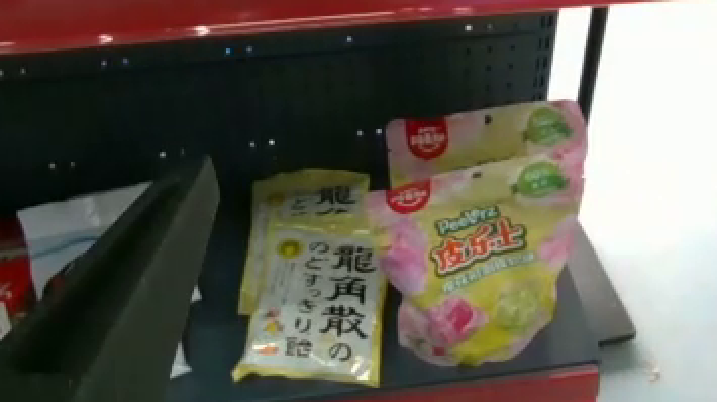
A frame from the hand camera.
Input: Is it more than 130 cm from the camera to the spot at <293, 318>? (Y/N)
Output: N
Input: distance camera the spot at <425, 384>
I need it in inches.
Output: approximately 23.6 in
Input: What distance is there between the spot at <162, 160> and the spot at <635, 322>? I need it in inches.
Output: approximately 34.8 in
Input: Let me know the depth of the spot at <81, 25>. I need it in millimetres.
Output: approximately 303 mm
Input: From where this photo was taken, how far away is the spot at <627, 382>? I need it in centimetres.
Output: approximately 111.6 cm
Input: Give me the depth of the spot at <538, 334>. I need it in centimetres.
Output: approximately 62.9 cm
